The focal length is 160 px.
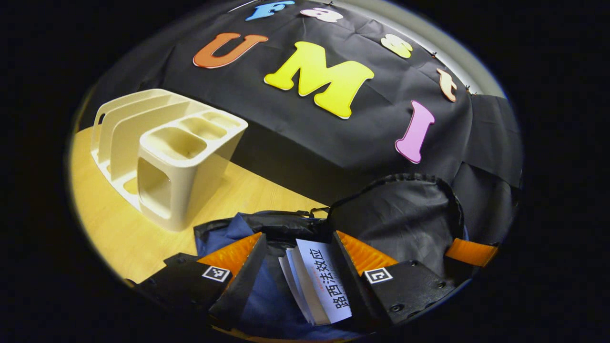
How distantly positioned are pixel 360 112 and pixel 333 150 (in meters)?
0.195

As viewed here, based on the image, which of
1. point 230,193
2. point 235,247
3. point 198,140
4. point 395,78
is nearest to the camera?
point 235,247

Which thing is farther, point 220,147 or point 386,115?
point 386,115

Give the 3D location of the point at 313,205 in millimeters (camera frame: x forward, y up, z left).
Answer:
(542, -124, -41)

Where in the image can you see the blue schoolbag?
(267, 295)

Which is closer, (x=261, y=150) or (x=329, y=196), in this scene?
(x=261, y=150)

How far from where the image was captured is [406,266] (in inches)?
2.41

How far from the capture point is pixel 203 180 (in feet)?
0.632

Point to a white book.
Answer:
(319, 281)

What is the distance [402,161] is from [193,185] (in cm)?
66.9

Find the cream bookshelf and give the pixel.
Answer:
[181,157]

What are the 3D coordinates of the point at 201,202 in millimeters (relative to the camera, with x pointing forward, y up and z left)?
(234, -58, 187)

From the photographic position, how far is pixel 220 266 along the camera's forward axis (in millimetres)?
73

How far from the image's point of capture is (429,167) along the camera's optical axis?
54.7 cm

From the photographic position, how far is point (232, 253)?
0.312 feet

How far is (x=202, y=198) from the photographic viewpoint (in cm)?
22.8

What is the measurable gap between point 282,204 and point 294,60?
575mm

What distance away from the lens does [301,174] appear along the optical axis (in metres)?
0.536

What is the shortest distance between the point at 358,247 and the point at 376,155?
1.628 ft

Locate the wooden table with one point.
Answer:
(119,228)

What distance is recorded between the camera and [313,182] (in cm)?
55.1
